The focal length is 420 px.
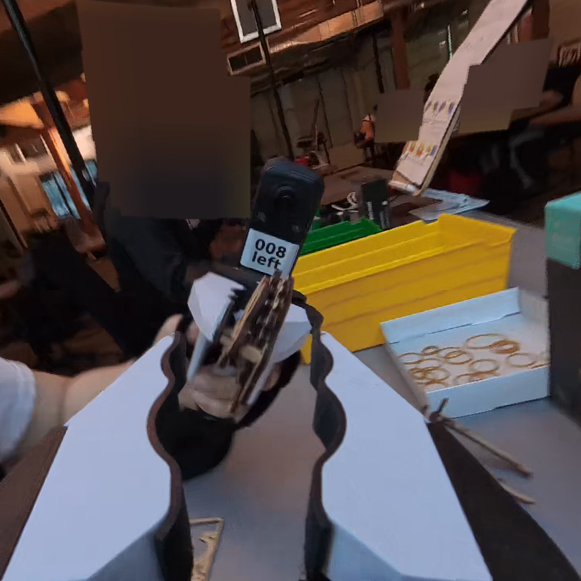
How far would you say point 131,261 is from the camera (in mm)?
1146

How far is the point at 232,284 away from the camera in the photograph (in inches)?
10.53

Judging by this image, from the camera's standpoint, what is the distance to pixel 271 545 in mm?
290

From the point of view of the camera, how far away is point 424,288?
0.552m

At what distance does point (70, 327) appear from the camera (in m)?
2.526

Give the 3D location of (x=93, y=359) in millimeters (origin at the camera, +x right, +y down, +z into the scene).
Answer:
(-1497, 523, 2977)

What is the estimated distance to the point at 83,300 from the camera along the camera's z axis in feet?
4.125

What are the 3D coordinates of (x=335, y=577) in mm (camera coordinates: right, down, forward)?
(8, 49, 65)

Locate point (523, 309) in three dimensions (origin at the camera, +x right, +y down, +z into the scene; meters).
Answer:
(0.283, 0.031, 0.552)

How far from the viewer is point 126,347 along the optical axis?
1.230 m

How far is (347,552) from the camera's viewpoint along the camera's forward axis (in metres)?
0.062

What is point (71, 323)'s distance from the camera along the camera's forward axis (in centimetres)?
255.6
